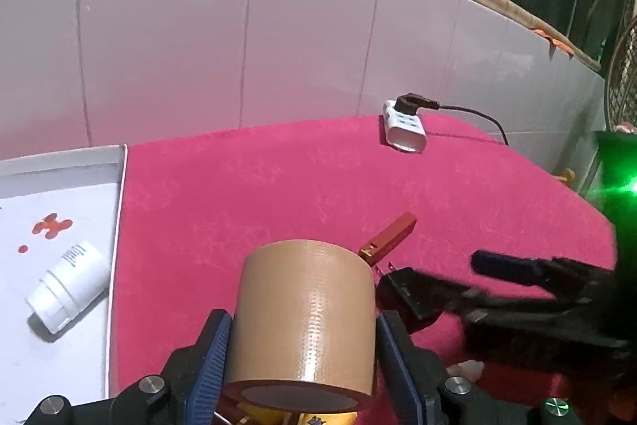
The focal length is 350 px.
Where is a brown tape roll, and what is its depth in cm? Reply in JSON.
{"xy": [305, 316], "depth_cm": 9.9}
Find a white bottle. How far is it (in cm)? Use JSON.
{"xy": [81, 272], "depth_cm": 18.7}
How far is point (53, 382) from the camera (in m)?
0.158
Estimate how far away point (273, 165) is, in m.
0.379
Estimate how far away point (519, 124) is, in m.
0.837
